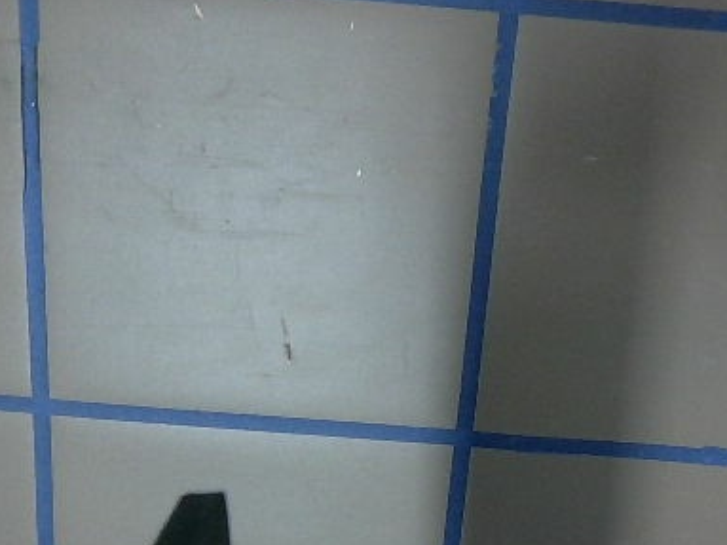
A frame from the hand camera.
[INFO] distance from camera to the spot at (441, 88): 45.1 centimeters.
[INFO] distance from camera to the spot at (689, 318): 47.3 centimeters.
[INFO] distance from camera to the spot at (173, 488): 52.2 centimeters.
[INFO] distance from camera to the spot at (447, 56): 44.7 centimeters.
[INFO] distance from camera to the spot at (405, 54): 44.8 centimeters.
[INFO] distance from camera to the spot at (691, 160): 45.1 centimeters.
